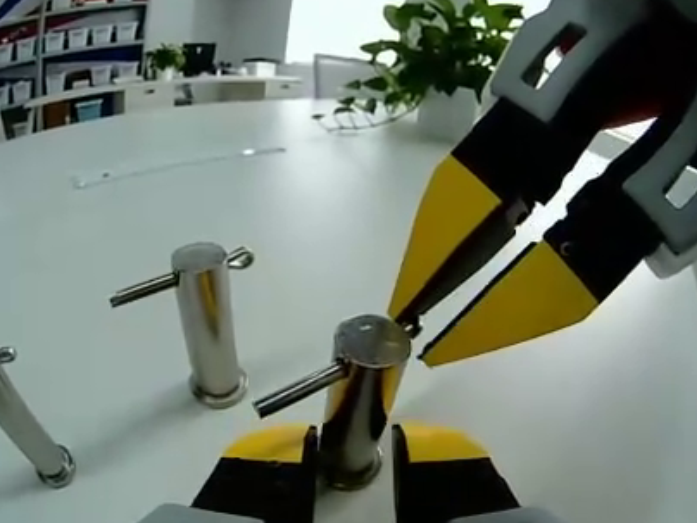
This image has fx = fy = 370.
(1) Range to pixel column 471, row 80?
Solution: Pixel column 471, row 80 appears at a camera distance of 62.9 cm.
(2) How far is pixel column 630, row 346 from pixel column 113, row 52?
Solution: Measured point to point, pixel column 630, row 346 and pixel column 113, row 52 are 554.6 cm apart.
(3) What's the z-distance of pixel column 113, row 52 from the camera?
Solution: The distance between the camera and pixel column 113, row 52 comes out to 355.6 cm.
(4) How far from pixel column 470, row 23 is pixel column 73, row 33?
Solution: In the real scene, pixel column 73, row 33 and pixel column 470, row 23 are separated by 507.5 cm, point to point.
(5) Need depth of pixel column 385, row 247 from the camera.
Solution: Pixel column 385, row 247 has a depth from the camera of 27.6 cm.
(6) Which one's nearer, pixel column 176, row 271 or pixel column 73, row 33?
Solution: Comparing how far pixel column 176, row 271 and pixel column 73, row 33 are from the camera, the nearer is pixel column 176, row 271.
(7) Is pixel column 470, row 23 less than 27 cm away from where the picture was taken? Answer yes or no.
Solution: no
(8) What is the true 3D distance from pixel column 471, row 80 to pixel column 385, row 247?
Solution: Between pixel column 471, row 80 and pixel column 385, row 247, the distance is 53.9 cm.
